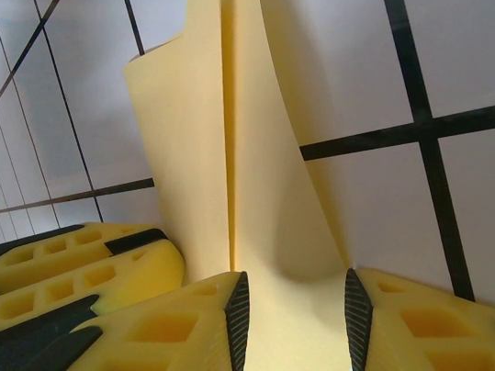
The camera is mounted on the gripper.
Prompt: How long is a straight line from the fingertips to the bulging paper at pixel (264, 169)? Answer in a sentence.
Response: The distance separating the bulging paper at pixel (264, 169) from the fingertips is 1.3in.

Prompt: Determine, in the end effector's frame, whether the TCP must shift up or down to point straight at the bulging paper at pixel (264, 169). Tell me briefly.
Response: The gripper should go up.

